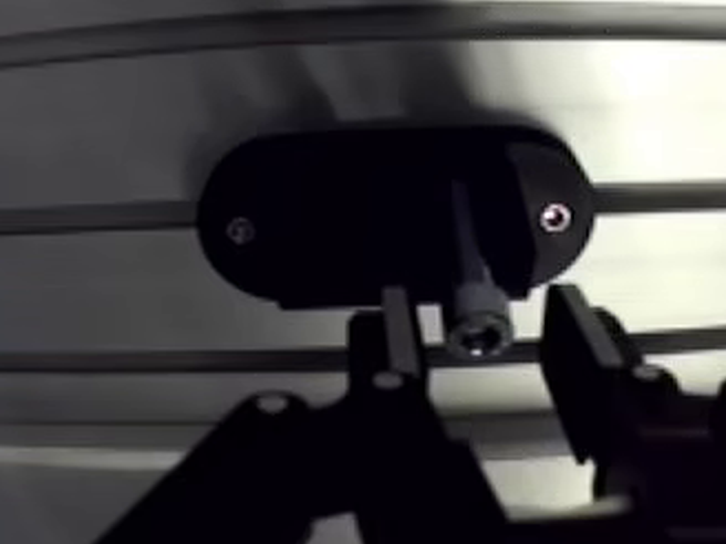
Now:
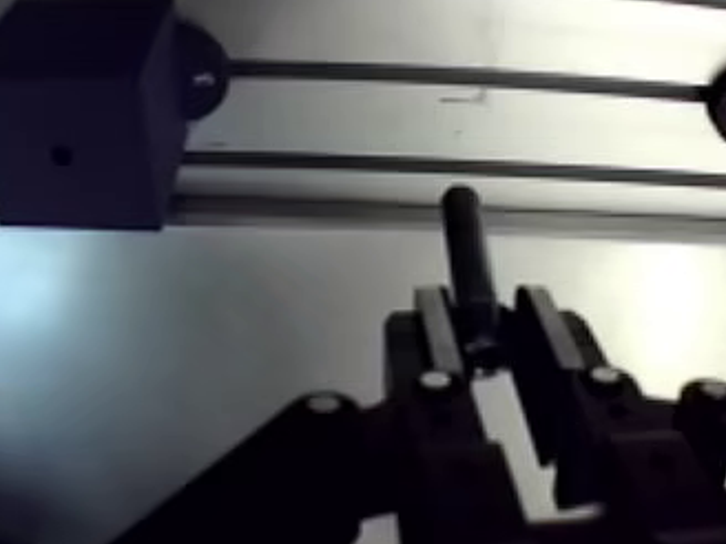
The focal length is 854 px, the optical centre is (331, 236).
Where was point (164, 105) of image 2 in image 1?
out of view
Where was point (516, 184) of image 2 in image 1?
out of view
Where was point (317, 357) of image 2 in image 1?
out of view
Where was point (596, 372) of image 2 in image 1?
on the gripper
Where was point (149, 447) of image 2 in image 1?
out of view
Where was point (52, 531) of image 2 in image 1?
out of view
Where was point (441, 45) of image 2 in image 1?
out of view
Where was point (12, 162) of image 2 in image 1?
out of view
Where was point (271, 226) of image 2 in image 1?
out of view
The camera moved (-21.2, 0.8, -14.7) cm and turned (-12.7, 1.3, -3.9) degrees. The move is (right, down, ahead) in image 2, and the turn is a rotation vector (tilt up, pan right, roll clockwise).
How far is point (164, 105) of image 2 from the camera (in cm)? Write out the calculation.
Match in image 1: out of view, so can't triangulate
Depth by eye ≈ 33.8 cm
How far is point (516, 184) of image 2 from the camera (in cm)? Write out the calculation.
Match in image 1: out of view, so can't triangulate
Depth by eye ≈ 41.0 cm
